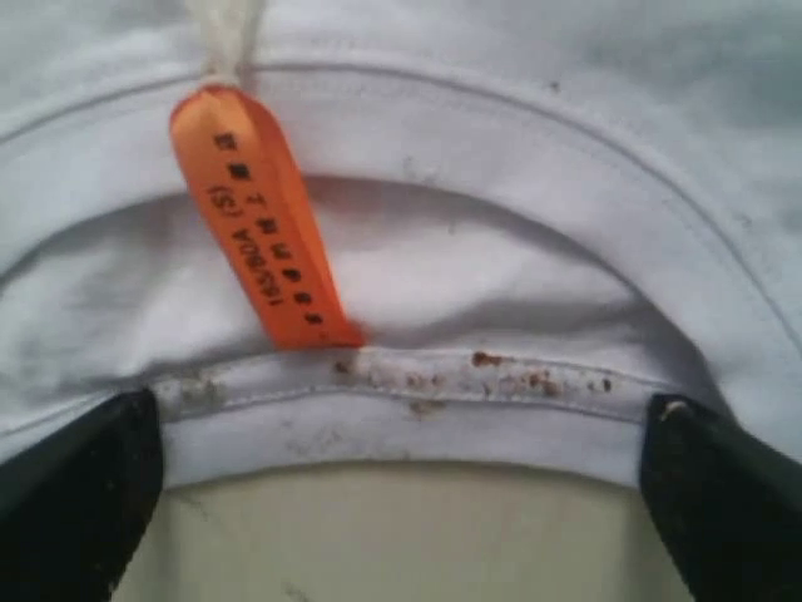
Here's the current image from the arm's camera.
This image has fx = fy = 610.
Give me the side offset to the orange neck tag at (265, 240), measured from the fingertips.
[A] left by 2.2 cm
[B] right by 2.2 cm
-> A
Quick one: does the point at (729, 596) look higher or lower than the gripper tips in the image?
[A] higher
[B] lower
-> B
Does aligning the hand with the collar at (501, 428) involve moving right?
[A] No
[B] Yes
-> B
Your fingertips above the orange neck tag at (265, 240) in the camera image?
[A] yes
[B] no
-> B
